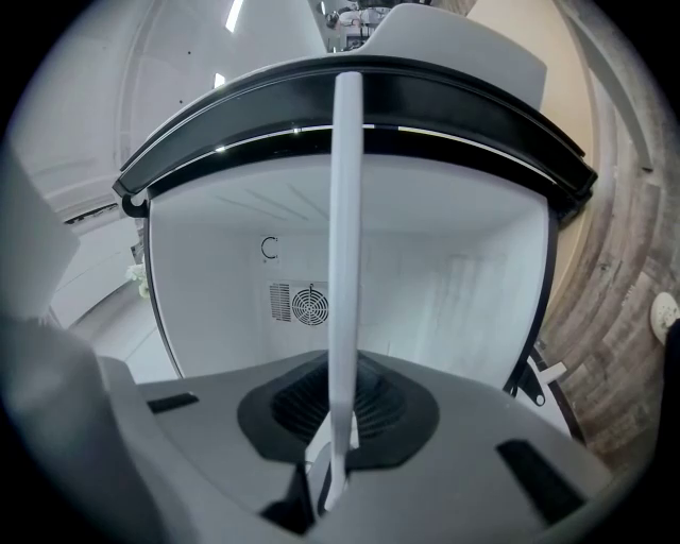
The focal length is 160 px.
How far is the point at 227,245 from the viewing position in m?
0.26

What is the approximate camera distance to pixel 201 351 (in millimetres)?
203

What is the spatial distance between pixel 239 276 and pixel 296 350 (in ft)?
0.67

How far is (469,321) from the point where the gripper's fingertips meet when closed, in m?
0.21

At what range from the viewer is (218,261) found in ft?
0.80

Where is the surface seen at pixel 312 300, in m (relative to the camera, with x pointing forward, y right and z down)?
(0.315, -0.062, 0.055)

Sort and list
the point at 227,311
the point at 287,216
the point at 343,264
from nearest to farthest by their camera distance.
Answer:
the point at 343,264, the point at 287,216, the point at 227,311

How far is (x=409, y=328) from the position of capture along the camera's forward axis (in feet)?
0.96

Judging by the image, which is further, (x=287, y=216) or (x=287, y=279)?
(x=287, y=279)

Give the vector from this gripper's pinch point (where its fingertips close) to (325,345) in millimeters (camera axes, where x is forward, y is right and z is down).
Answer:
(218, -32, 103)

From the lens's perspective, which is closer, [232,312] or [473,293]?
[473,293]

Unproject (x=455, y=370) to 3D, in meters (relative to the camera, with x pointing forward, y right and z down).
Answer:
(0.199, 0.175, 0.153)

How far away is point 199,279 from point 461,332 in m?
0.43

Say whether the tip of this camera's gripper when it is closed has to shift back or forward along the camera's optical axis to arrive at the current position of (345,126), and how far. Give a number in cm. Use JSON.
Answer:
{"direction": "back", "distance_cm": 5.4}

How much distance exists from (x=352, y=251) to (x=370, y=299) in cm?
24.9

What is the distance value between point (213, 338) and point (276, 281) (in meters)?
0.16

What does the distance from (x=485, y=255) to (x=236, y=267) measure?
413mm

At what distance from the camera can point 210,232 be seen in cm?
21.9

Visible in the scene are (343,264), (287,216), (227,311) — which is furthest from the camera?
(227,311)

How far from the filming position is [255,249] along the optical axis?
30.4 centimetres

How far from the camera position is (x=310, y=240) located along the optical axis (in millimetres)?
294

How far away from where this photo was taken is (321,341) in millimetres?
325

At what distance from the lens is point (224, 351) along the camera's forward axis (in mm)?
245

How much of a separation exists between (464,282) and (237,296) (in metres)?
0.41

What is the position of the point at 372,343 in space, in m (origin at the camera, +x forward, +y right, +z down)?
(0.313, 0.059, 0.146)

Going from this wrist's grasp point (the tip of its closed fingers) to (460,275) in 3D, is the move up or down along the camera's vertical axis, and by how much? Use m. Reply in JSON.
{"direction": "up", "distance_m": 0.049}

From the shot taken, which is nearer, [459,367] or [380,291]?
[459,367]
